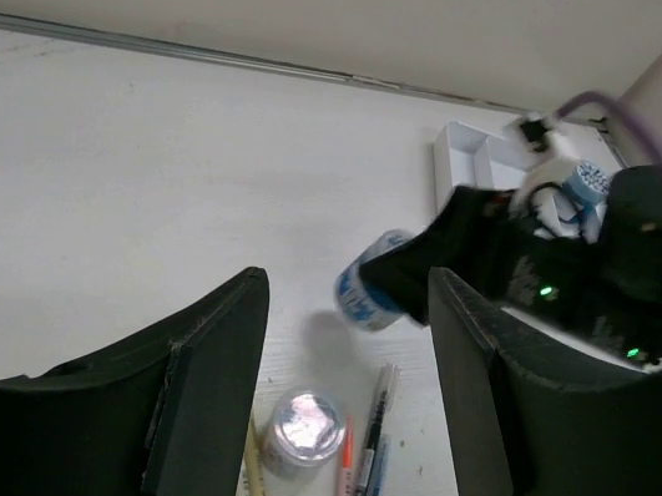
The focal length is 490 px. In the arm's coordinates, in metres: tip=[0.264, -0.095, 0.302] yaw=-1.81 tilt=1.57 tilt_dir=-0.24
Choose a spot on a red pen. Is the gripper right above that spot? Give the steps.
Red pen: at (344, 471)
Where the gripper would land: (219, 475)
Offset right in the image ~ 0.100 m
Offset up in the image ~ 0.010 m
Image right, in the arm's axes = (cos(yaw), sin(yaw)) = (cos(-1.81), sin(-1.81)) = (-0.237, -0.972)
Image up, in the arm's axes = (-sin(yaw), cos(yaw)) = (0.972, -0.237)
Move = offset right * image right + offset up * image up = 0.100 * (-0.237, -0.972) + 0.010 * (0.972, -0.237) = (-0.014, -0.100) m
New position = tip + move = (0.264, -0.095) + (-0.014, -0.100) = (0.250, -0.195) m
Distance to move = sqrt((-0.014)**2 + (-0.100)**2) = 0.101 m
Lined up (within 0.02 m)? 0.101 >= 0.02, so no
